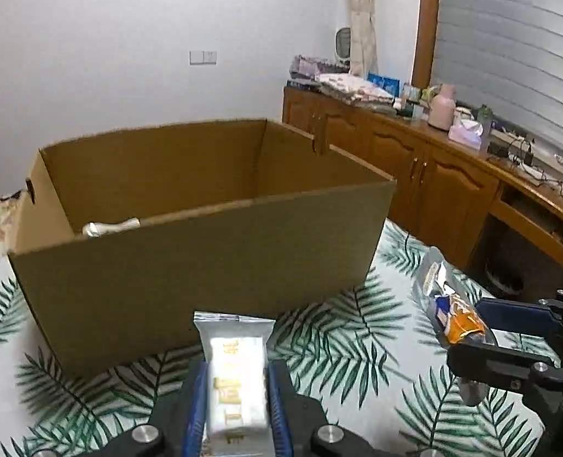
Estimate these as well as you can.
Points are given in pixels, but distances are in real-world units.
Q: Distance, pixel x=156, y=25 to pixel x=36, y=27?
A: Somewhere around 684 mm.
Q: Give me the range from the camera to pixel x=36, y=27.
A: Close to 1183 mm.
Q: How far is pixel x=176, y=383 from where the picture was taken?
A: 222 mm from the camera.
